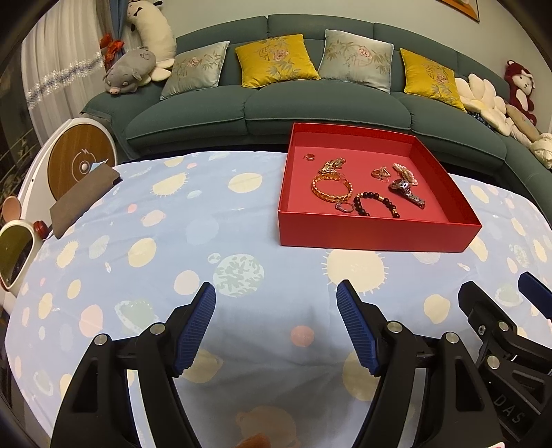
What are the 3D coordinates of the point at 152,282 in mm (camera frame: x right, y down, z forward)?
(-137, 56, 202)

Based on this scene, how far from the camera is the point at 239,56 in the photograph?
0.935 metres

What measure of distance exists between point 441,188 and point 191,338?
0.350 m

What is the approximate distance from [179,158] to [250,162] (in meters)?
0.158

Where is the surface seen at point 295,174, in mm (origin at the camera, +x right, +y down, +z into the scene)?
(27, -85, 312)

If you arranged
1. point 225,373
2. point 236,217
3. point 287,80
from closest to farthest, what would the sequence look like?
point 225,373 → point 236,217 → point 287,80

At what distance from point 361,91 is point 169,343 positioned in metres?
1.061

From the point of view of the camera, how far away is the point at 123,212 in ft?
0.945

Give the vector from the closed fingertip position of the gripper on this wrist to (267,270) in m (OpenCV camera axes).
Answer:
(-0.009, 0.004, 0.077)

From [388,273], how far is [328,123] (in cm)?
71.9

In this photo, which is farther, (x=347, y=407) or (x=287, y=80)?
(x=287, y=80)

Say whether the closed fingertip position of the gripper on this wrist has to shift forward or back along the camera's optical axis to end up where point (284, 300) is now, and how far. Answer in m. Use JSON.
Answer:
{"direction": "forward", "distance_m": 0.055}

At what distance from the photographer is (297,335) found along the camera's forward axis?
0.533ft

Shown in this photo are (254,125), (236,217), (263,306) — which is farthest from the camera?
(254,125)

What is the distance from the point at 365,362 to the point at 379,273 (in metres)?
0.147

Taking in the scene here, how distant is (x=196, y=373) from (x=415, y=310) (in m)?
0.205

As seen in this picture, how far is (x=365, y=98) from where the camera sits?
0.718 m

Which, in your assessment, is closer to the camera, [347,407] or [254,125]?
[347,407]

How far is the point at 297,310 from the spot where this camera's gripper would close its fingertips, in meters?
0.061

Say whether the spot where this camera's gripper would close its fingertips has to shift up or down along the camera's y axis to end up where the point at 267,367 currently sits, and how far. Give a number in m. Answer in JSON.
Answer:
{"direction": "down", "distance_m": 0.073}

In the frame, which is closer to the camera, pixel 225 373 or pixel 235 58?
pixel 225 373

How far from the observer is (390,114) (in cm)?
67.9

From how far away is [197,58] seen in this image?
906mm

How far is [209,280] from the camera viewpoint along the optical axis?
20.3 cm

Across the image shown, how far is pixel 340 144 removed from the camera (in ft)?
1.176

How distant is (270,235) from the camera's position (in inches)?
9.39

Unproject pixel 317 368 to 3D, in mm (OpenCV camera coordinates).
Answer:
(32, 108, 142)
